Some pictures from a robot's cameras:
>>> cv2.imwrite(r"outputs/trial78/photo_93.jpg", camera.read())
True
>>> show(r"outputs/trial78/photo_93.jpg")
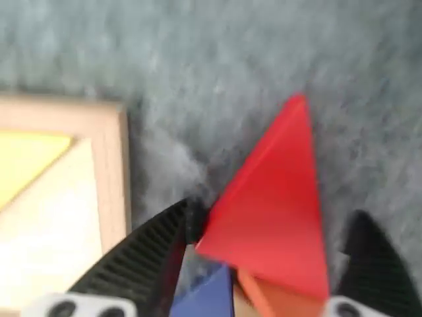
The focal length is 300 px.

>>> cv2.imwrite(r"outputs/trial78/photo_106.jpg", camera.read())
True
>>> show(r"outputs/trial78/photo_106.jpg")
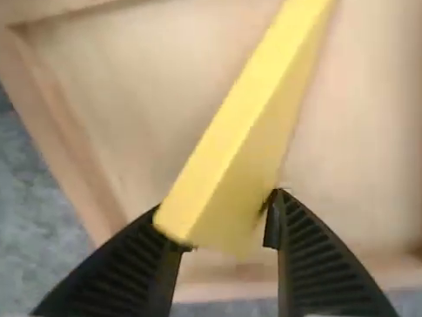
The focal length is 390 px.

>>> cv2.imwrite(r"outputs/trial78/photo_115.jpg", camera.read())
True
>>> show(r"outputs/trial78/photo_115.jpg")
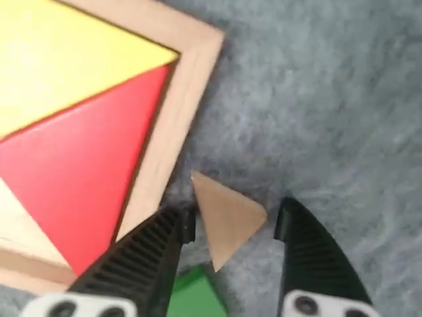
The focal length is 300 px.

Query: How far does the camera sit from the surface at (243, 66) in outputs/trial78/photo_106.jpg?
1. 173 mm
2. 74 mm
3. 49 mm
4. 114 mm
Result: 4.
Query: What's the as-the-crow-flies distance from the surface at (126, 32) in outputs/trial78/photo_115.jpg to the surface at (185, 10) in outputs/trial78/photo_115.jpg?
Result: 20 mm
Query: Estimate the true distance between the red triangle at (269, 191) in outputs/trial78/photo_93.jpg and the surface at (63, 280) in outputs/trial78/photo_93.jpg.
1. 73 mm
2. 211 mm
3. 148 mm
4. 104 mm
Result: 4.
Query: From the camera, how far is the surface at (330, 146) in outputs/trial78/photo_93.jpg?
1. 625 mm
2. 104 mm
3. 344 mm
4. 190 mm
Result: 2.
